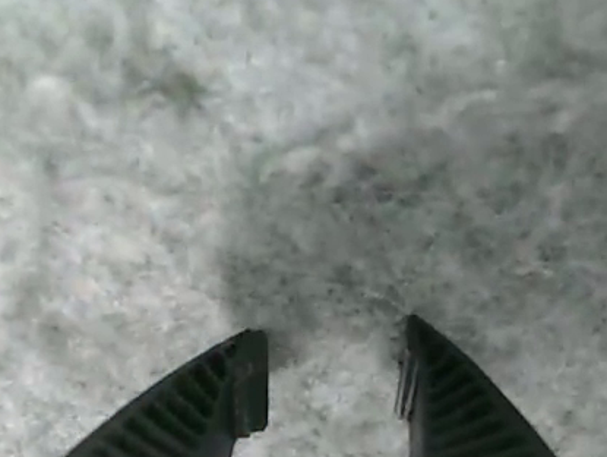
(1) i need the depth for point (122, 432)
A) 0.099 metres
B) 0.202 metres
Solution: A) 0.099 metres
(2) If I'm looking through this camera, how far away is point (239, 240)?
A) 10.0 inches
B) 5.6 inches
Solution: B) 5.6 inches
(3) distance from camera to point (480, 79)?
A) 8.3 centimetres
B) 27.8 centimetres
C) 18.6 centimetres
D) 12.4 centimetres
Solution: D) 12.4 centimetres
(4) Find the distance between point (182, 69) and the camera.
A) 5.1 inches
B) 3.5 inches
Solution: A) 5.1 inches
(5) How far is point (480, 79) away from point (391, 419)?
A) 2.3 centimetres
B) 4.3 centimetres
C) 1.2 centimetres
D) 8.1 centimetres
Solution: D) 8.1 centimetres
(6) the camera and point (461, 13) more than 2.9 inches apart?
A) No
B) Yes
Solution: B) Yes
